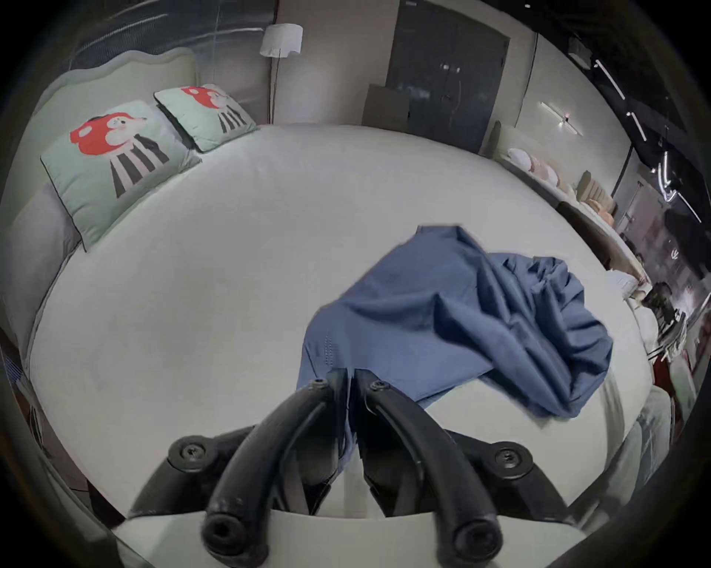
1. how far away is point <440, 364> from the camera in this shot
0.153 m
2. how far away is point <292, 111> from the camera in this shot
1.882 m
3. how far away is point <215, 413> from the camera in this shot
0.107 m
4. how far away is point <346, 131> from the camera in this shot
0.823 m
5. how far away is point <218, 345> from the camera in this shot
0.143 m
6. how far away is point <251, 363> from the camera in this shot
0.139 m
